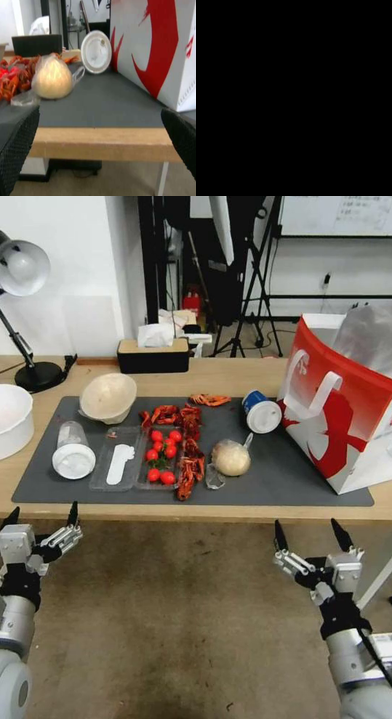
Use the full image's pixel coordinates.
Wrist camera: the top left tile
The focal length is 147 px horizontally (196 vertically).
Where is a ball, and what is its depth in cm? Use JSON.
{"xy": [51, 78], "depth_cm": 29.8}
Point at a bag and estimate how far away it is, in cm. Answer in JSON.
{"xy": [172, 46], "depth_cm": 22.8}
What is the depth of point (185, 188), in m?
1.008
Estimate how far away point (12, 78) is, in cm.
36.3
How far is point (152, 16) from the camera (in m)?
0.259
